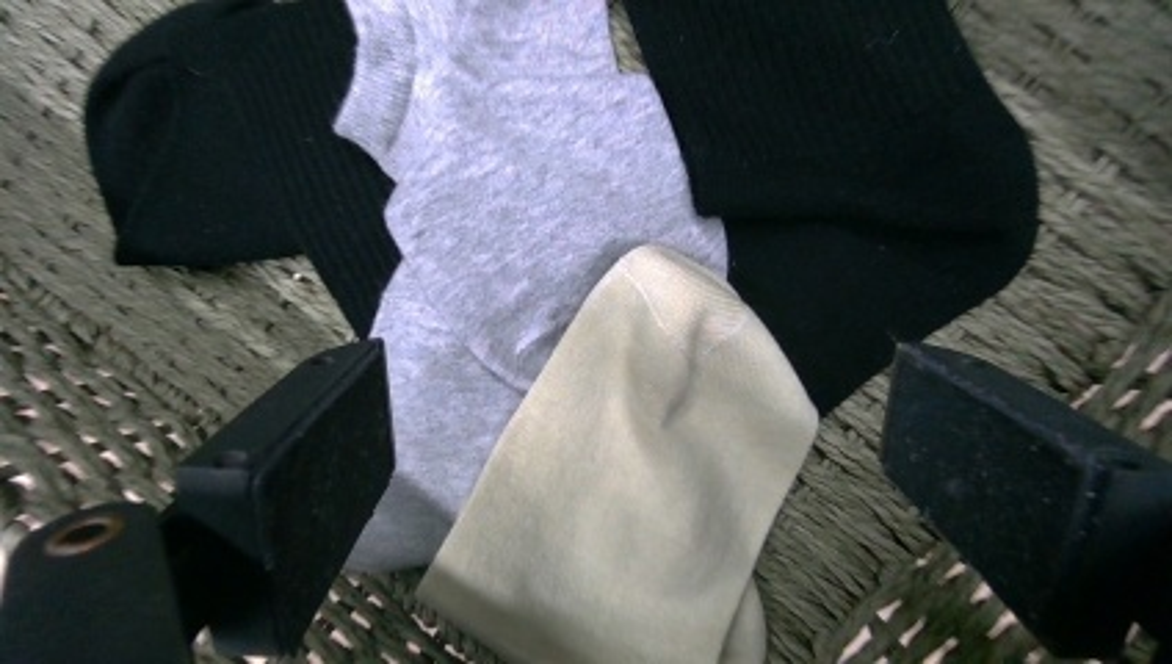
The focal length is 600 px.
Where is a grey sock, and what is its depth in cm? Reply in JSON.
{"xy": [504, 208], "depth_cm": 14.5}
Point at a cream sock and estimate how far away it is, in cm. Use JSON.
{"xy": [628, 463], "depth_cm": 14.8}
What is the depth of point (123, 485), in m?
0.147
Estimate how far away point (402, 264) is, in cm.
16.1
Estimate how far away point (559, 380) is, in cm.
14.5
